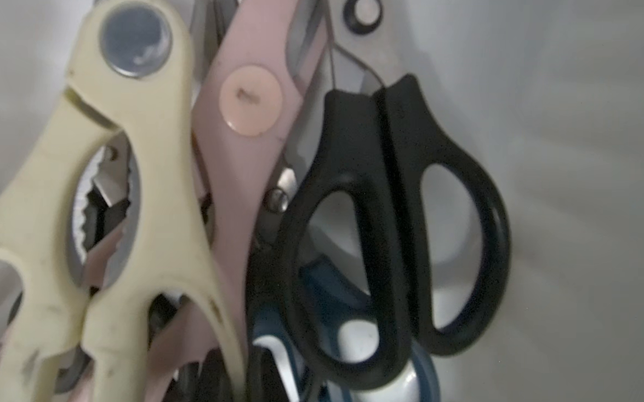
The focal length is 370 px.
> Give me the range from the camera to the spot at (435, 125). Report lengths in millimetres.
About 98 mm from the camera.
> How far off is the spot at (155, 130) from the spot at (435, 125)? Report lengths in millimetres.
67 mm or so.
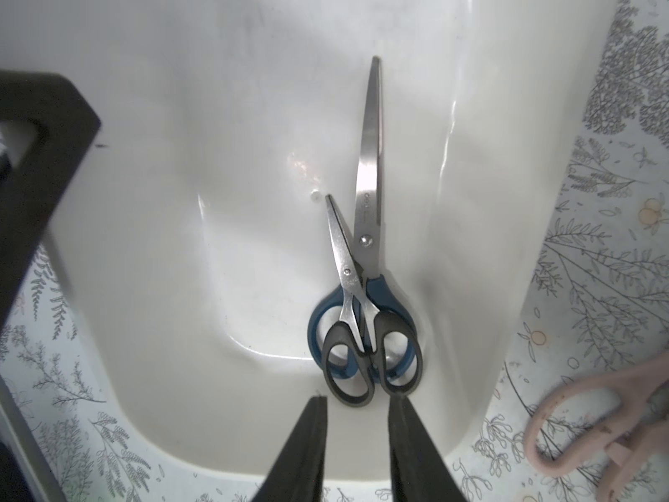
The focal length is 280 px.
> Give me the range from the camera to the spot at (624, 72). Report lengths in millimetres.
About 175 mm from the camera.
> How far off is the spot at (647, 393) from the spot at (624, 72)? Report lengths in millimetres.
191 mm or so.
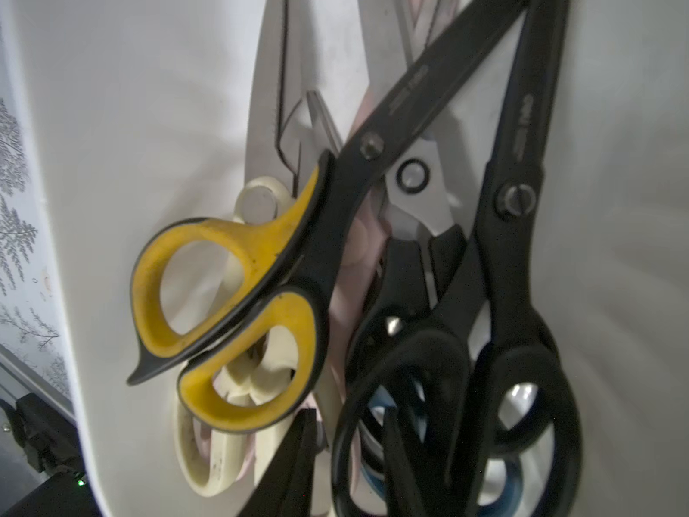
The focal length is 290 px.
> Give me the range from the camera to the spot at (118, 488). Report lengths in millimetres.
About 110 mm from the camera.
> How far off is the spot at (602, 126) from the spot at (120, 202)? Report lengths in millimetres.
147 mm or so.
